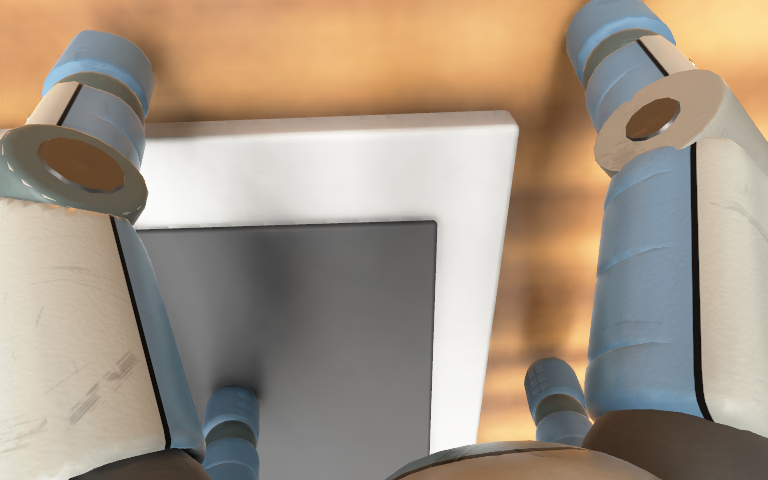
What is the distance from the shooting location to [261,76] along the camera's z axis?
0.440 ft

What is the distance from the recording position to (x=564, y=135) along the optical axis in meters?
0.144

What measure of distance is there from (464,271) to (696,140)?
3.82 inches

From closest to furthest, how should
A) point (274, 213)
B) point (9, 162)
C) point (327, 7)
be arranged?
point (9, 162)
point (327, 7)
point (274, 213)

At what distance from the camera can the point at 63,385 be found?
0.049 meters

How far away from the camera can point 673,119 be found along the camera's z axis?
7.0 centimetres

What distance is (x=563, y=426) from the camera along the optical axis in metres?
0.150

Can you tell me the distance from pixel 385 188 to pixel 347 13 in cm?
5.0

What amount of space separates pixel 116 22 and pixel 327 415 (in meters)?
0.165

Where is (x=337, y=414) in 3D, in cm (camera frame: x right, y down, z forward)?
(-2.1, 7.7, 20.0)

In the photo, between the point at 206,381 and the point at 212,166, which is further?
the point at 206,381

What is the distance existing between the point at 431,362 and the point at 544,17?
4.98 inches

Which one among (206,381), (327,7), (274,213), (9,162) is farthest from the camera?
(206,381)

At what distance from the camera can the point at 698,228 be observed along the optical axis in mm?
57

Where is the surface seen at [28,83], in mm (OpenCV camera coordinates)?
(-107, -47, 135)

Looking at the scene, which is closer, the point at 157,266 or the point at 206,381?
the point at 157,266

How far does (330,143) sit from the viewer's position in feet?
0.427

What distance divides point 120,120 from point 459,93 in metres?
0.091

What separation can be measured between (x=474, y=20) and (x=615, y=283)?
0.305 feet

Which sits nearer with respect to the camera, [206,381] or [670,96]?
[670,96]

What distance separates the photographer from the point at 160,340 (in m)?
0.060

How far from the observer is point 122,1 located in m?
0.123

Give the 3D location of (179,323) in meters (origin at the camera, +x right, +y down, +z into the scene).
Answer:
(-0.076, 0.031, 0.168)
